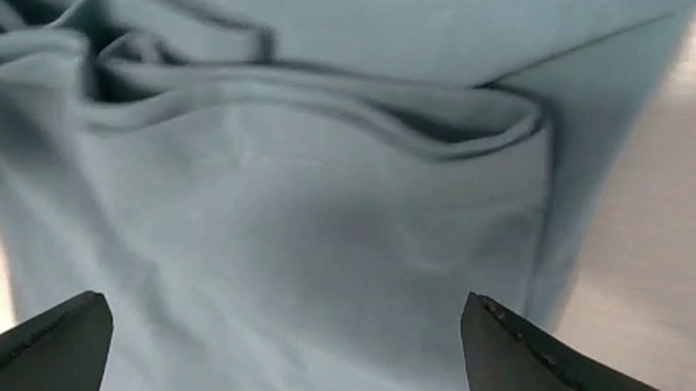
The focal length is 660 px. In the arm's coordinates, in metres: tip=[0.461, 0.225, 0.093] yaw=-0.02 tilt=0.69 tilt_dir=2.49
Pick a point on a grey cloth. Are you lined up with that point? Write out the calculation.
Grey cloth: at (214, 37)
Going straight down, the gripper lands at: (410, 206)
Gap right in the picture ~ -0.075 m
Gap up in the picture ~ 0.040 m
Picture right, in the arm's axes = (cos(yaw), sin(yaw)) = (cos(-0.02), sin(-0.02)) = (1.000, -0.020)
Picture up, in the arm's axes = (-sin(yaw), cos(yaw)) = (0.020, 1.000)
Move = gap right * picture right + gap up * picture up = -0.075 * (1.000, -0.020) + 0.040 * (0.020, 1.000) = (-0.074, 0.042) m
New position = tip + move = (0.461, 0.225) + (-0.074, 0.042) = (0.387, 0.267) m
Length of the move = sqrt((-0.074)**2 + 0.042**2) = 0.085 m
Lined up (within 0.02 m)? 0.085 >= 0.02, so no
